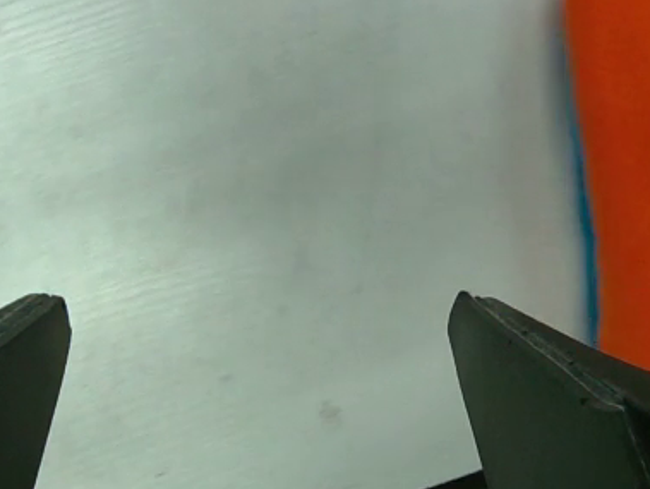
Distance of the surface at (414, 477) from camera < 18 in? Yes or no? Yes
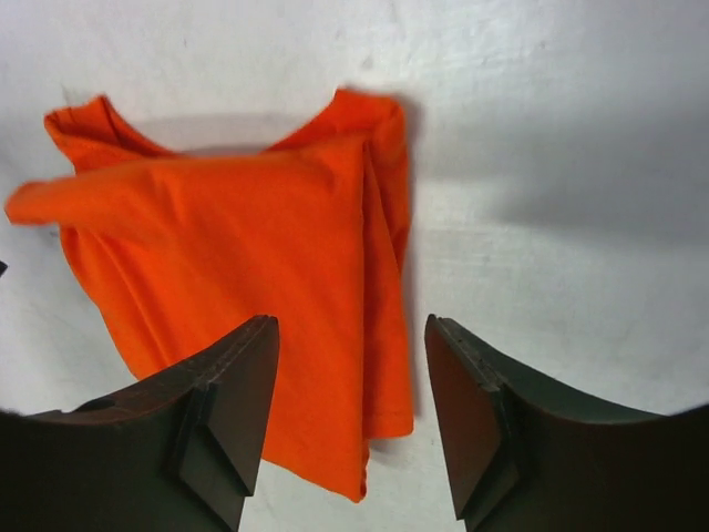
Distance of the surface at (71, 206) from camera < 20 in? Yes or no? Yes
